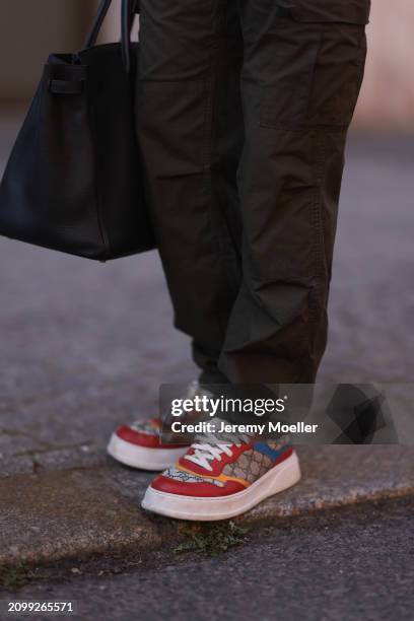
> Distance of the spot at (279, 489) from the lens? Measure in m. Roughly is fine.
It's 2.4 metres away.
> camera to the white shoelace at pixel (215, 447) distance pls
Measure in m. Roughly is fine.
2.3 metres, roughly.
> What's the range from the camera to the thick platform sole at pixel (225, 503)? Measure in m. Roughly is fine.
That's 2.3 metres.
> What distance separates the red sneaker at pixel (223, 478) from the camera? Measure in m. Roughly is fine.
I'd say 2.3 metres.
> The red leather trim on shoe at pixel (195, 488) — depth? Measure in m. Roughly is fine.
The depth is 2.2 metres.
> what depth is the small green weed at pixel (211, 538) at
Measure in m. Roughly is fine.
2.2 metres.
